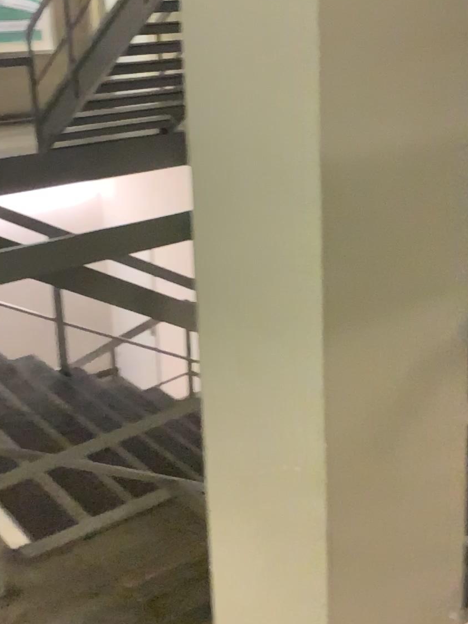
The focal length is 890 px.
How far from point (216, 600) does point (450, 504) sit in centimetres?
52

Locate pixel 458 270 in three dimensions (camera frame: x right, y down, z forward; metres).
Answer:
(0.40, -0.07, 1.57)

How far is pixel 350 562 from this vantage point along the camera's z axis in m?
1.63

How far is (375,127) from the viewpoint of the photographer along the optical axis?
4.66 ft

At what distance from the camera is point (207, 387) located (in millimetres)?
1732

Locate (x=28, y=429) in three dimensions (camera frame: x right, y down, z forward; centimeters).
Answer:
(-90, 51, 400)

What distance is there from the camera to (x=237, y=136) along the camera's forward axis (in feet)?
4.90

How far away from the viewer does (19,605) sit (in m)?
2.32

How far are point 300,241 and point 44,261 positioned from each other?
3.03 ft

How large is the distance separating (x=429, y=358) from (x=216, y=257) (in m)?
0.43

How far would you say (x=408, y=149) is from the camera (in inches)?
57.5

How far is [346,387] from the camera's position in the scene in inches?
59.8

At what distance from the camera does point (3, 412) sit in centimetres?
408

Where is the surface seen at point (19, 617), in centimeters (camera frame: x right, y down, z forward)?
(-52, 74, 228)

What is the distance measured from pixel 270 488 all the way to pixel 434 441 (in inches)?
12.5

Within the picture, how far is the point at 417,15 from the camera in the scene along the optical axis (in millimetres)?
1382
